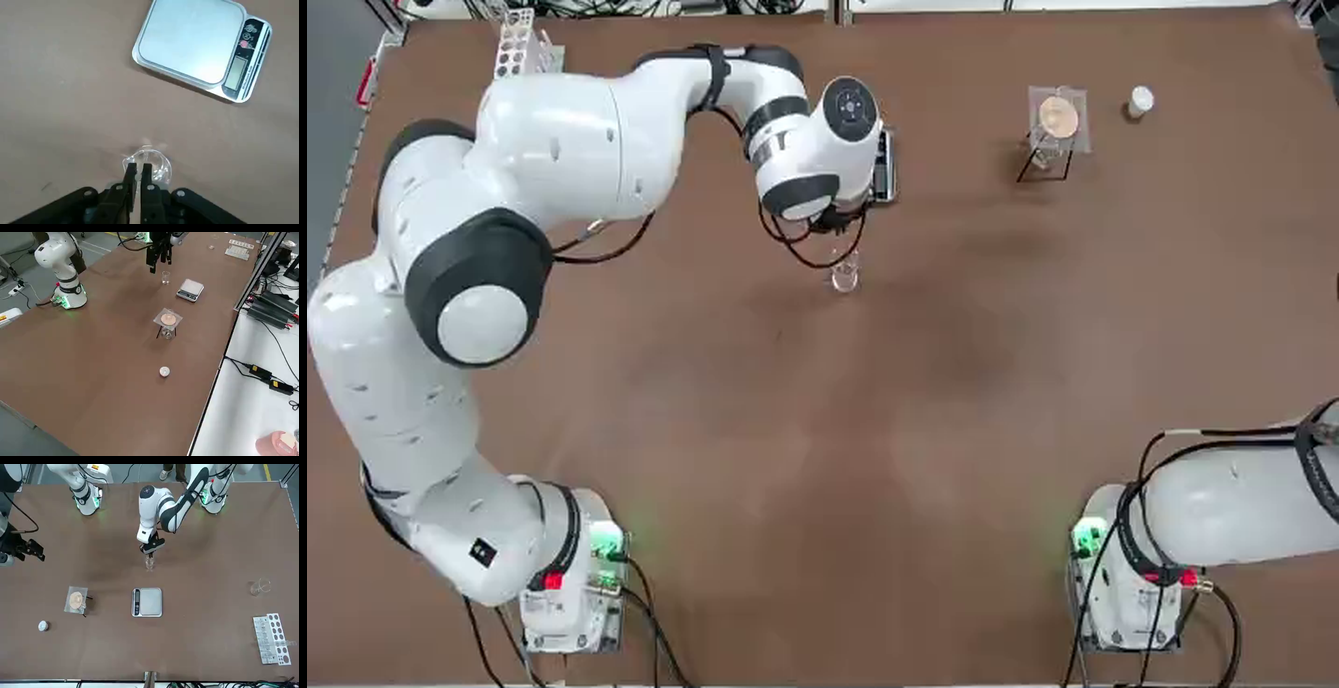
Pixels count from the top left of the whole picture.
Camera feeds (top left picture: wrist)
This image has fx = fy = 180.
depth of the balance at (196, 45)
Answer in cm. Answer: approximately 27.6 centimetres
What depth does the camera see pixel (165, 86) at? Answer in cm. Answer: approximately 30.6 centimetres
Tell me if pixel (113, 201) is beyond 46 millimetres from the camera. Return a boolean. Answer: true
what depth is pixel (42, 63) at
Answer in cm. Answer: approximately 30.4 centimetres
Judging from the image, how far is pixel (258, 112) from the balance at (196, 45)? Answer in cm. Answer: approximately 15.5 centimetres
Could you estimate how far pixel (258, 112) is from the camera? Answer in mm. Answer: approximately 306 millimetres
